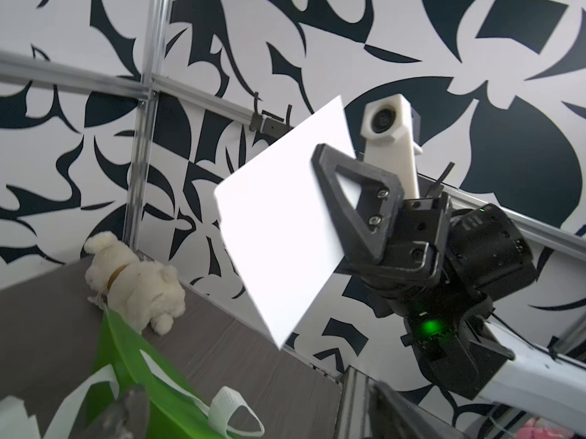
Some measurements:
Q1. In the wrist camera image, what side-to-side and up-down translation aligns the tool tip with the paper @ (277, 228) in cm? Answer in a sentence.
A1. The in-plane displacement between the gripper axis and the paper @ (277, 228) amounts to 1.4 centimetres right and 2.1 centimetres up.

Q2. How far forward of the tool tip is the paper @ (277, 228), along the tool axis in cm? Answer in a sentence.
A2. Moving straight along its axis, the tool tip reaches the level of the paper @ (277, 228) after 8.6 centimetres.

